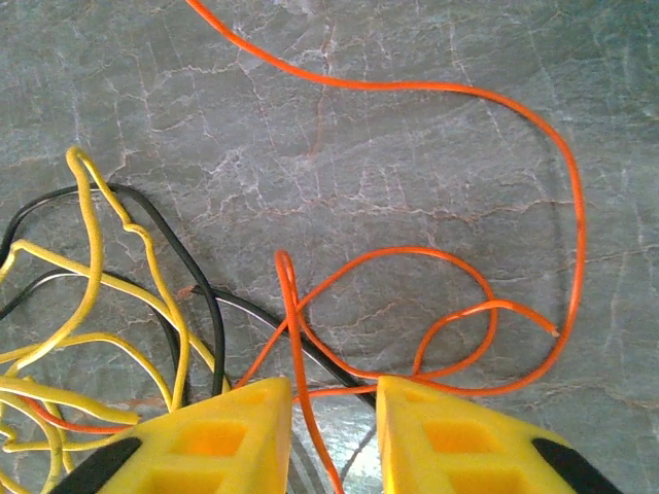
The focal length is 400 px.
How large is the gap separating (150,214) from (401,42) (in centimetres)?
10.5

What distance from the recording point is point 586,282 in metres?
0.11

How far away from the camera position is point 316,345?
0.13 m

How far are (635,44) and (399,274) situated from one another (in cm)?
8.6

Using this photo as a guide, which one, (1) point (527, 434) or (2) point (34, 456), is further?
(2) point (34, 456)

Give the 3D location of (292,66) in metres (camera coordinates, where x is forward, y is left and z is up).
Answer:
(0.131, 0.013, 0.058)

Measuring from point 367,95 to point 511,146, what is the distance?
45 millimetres

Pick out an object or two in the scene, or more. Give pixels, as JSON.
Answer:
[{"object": "orange cable", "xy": [443, 257]}]

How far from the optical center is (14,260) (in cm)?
17.5

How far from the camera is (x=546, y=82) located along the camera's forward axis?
0.11 metres

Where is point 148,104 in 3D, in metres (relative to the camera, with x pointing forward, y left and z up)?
(0.149, 0.069, 0.052)

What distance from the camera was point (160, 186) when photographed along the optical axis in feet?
0.49

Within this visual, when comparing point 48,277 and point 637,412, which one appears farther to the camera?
point 48,277

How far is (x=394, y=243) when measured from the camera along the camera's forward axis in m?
0.12

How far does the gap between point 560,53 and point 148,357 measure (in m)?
0.17

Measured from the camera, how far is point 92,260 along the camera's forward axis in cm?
14.8

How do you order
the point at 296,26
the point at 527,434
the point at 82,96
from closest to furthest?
the point at 527,434
the point at 296,26
the point at 82,96

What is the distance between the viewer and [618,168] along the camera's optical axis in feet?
0.34
